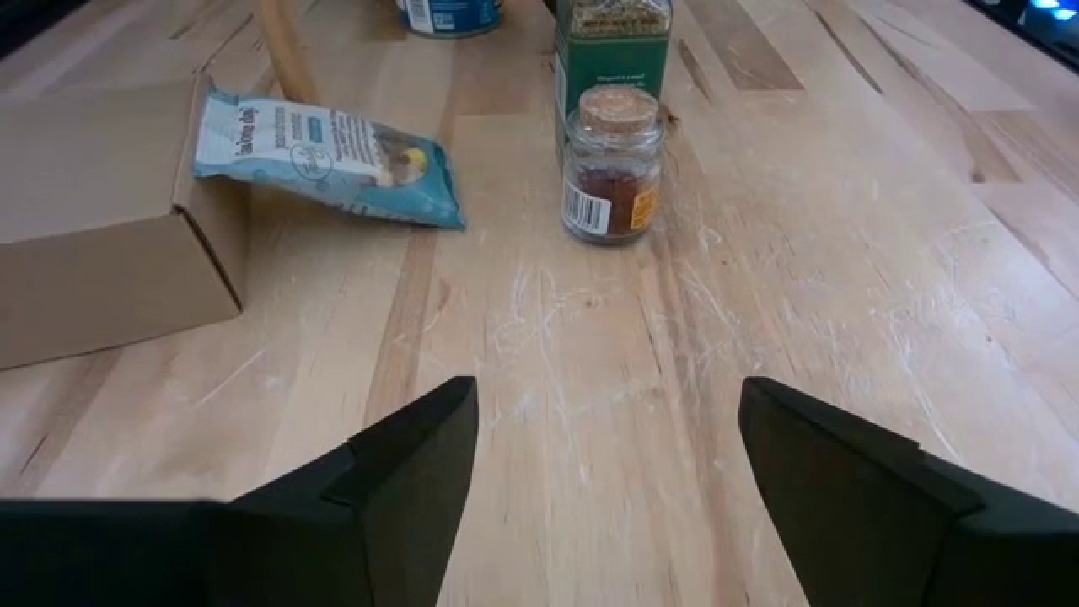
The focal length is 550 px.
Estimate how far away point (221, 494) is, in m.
0.17
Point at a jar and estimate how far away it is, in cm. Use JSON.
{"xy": [612, 162], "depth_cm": 21.3}
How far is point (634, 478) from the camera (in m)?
0.17
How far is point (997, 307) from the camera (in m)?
0.22
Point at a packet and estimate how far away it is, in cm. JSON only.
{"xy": [300, 149], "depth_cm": 21.5}
